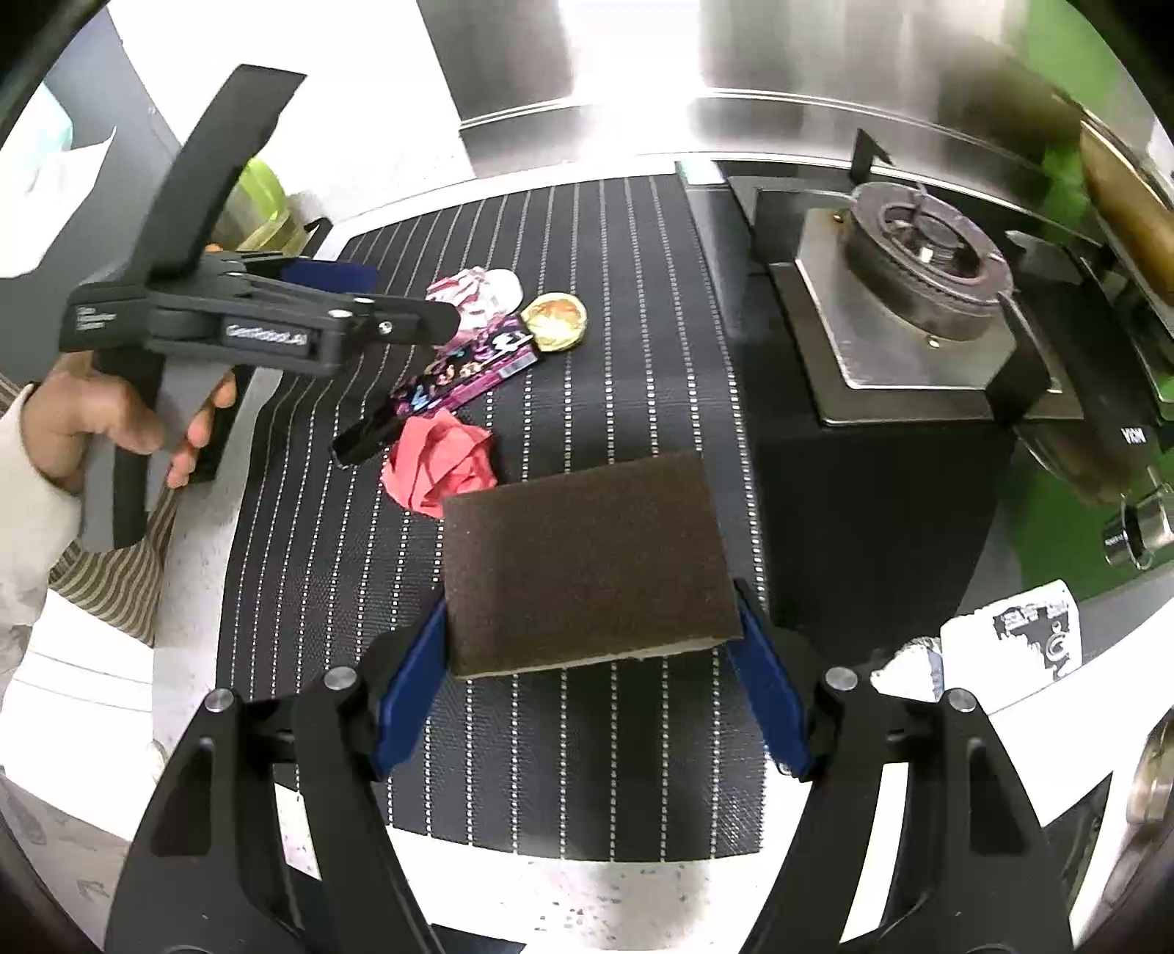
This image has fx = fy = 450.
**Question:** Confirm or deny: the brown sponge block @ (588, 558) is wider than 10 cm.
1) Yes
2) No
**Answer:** 2

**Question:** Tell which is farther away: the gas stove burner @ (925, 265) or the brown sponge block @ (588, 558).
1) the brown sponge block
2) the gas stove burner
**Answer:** 2

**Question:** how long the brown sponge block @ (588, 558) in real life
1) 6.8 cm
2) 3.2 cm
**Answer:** 1

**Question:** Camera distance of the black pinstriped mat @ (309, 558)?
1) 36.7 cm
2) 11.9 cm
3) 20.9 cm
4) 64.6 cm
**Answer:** 3

